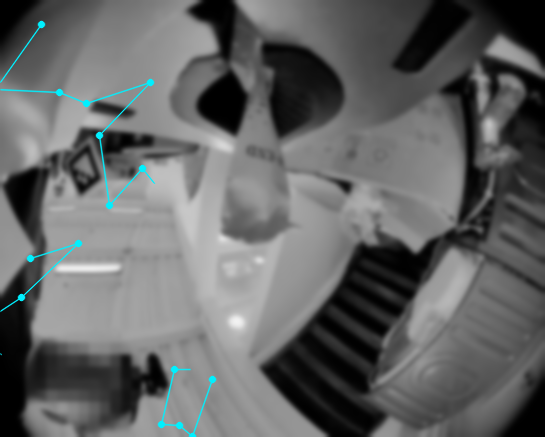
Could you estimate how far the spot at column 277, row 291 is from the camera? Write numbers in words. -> ninety centimetres
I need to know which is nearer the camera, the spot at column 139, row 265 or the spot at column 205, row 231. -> the spot at column 205, row 231
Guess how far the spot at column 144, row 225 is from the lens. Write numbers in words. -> three hundred fifty-three centimetres
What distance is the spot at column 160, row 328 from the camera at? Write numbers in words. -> one hundred one centimetres
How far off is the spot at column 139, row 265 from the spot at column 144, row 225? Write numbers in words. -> two hundred thirty-six centimetres
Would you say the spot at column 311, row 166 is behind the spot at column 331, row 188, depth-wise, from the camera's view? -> no
